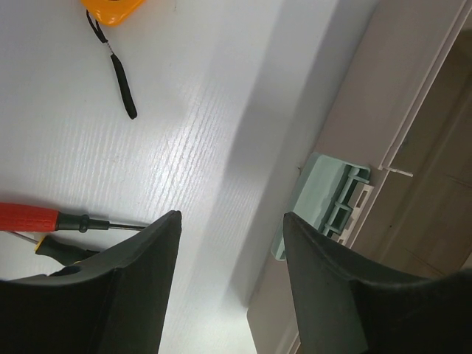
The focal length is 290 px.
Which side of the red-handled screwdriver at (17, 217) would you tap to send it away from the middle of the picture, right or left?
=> right
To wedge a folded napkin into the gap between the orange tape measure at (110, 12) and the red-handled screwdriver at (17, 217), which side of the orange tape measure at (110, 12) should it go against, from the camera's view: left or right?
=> left
